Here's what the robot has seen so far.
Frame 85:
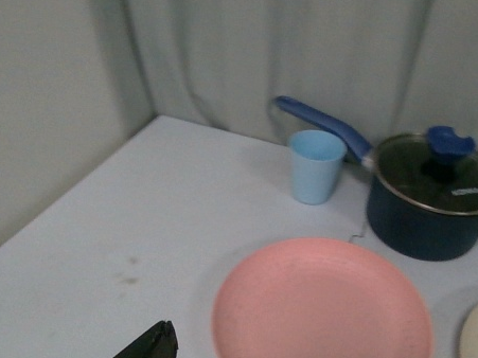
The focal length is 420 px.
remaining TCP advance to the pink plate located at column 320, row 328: 265 millimeters
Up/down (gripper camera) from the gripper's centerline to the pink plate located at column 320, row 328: down
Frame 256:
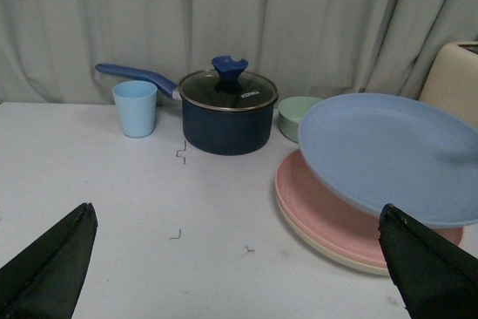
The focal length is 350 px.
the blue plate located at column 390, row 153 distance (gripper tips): 411 millimeters
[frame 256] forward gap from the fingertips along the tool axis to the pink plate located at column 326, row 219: 239 millimeters
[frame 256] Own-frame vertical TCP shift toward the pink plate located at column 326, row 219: down
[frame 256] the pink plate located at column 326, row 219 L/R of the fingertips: right
